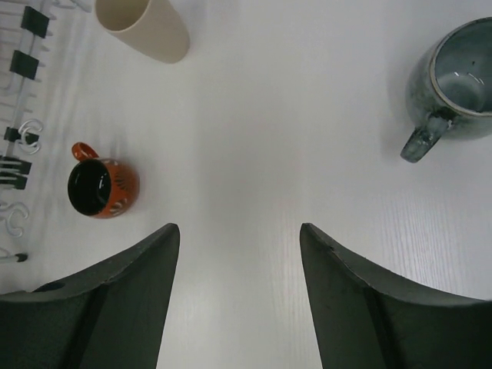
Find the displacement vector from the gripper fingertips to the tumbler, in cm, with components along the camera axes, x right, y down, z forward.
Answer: (-10.6, -19.7, 18.1)
